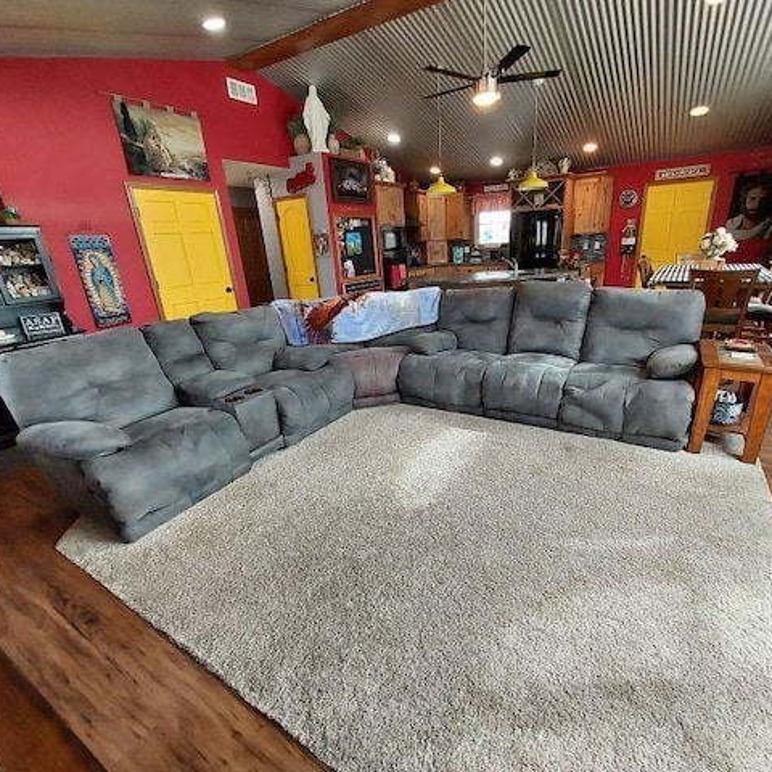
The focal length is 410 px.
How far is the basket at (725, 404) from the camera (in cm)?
251.8
